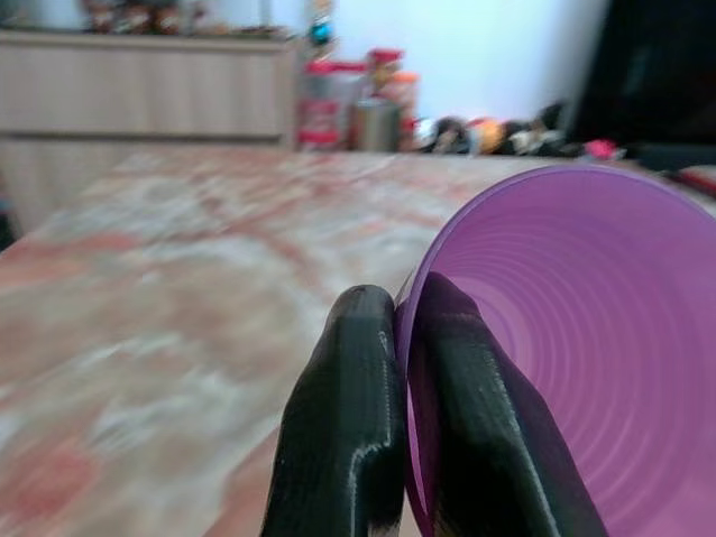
(1) The point at 523,156 is how far from the point at 622,506 in cm?
Solution: 139.0 centimeters
(2) Could you estimate how far the point at 177,500 is from the camera in cm?
Solution: 21.7 centimeters
(3) camera to the point at 523,156 distance pls
[cm]
Solution: 136.8 centimeters
(4) Give the 3D distance separating the point at 299,104 and the point at 177,500. [cm]
Solution: 100.9 centimeters
(5) Which of these two is further from the camera: the point at 299,104, the point at 30,203?
Solution: The point at 299,104
(6) What is the distance between the camera and the point at 327,33 in cm?
Solution: 132.1 centimeters
(7) What's the range from the camera to the point at 622,506 in cm?
Solution: 11.0 centimeters
(8) Estimate the distance that separates the point at 680,469 and the point at 327,33. [cm]
Solution: 143.0 centimeters
